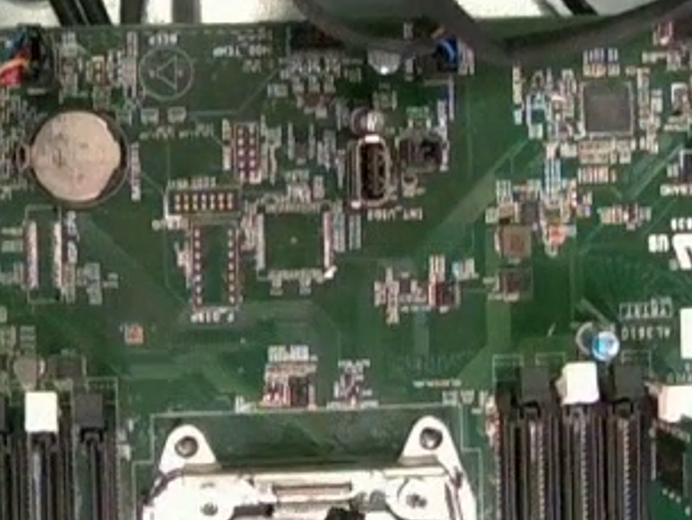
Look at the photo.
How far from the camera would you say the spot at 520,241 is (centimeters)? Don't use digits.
twenty-one centimetres
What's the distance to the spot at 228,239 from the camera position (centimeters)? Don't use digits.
twenty-one centimetres
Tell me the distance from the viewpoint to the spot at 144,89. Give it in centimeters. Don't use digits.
twenty centimetres
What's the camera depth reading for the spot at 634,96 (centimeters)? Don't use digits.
twenty-two centimetres
